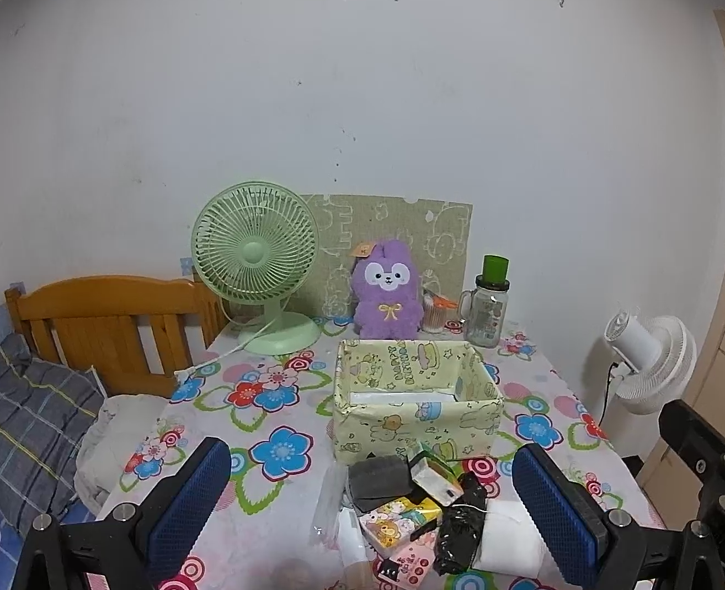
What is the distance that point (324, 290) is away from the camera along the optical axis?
79.4 cm

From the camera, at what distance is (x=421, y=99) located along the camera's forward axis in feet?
2.12

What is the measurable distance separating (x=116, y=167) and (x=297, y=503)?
87.6 cm

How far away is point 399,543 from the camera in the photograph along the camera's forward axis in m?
0.26

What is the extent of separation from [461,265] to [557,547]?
74.9cm

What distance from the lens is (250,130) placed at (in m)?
0.67

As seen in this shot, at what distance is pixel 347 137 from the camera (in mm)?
678

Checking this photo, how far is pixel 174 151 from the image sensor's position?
26.28 inches

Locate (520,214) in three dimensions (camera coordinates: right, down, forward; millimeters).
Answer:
(369, -201, 728)

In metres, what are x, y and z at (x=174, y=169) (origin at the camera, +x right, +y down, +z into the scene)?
(-0.443, -0.312, 0.682)

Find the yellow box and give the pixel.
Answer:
(415, 399)

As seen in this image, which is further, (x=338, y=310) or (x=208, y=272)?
(x=338, y=310)

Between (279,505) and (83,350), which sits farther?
(83,350)

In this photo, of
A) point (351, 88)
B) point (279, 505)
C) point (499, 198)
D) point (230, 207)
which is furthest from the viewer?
point (499, 198)

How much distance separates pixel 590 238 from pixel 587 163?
198 millimetres

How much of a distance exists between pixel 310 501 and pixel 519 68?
36.22 inches

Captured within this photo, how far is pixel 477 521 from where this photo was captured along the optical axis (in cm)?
27.5

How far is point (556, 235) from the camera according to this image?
2.429 feet
